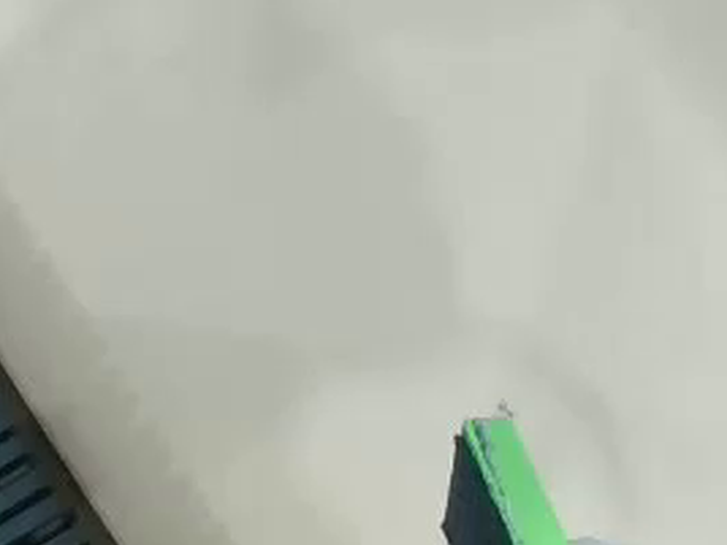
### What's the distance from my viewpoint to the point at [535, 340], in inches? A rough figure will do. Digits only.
10

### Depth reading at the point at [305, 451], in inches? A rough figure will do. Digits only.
10

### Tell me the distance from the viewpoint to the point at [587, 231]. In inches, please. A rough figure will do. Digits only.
10

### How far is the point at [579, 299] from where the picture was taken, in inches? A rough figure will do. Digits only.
10

